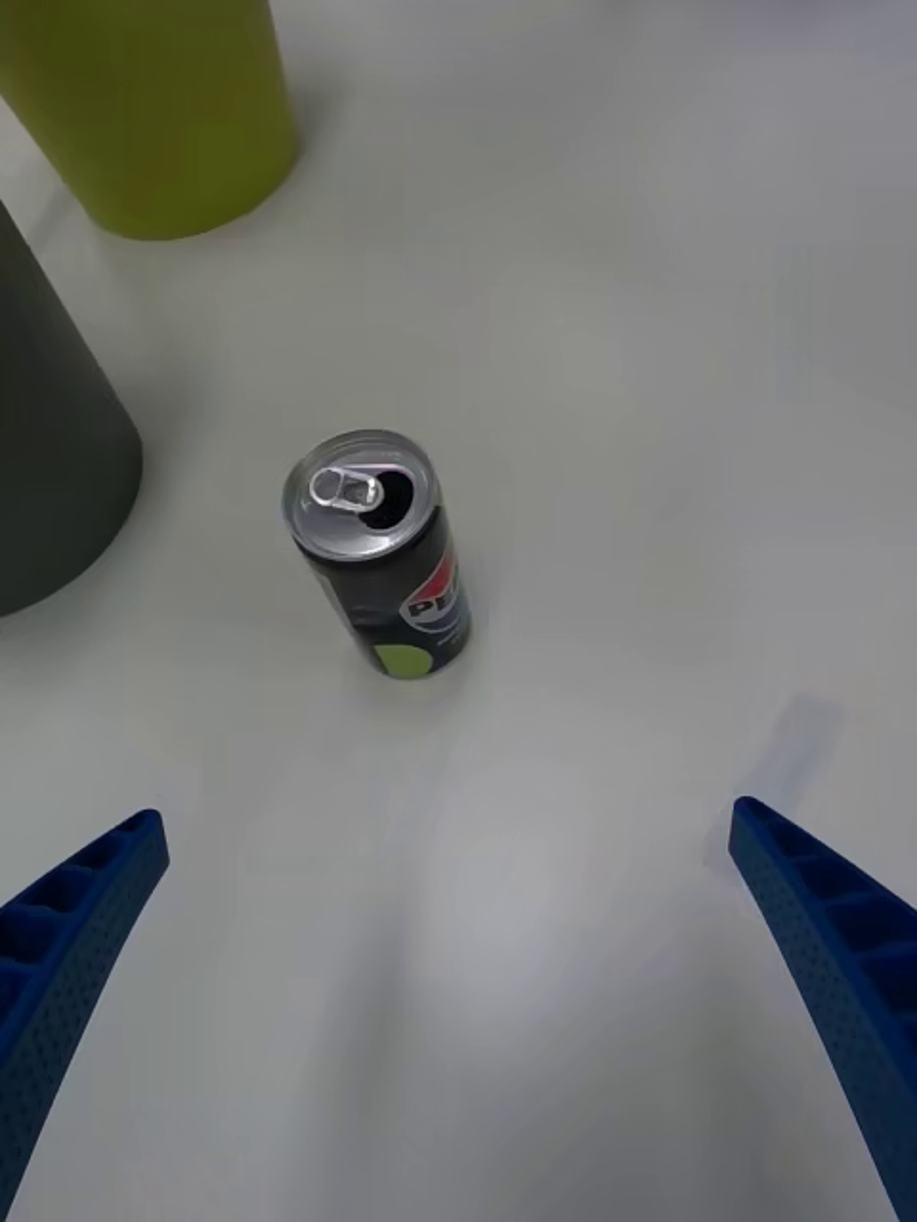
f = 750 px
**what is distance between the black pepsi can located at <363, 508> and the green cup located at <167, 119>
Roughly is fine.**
13 inches

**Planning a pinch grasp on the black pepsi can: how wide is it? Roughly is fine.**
2 inches

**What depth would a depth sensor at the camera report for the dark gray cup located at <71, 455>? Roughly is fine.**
13 inches

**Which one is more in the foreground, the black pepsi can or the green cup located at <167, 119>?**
The black pepsi can

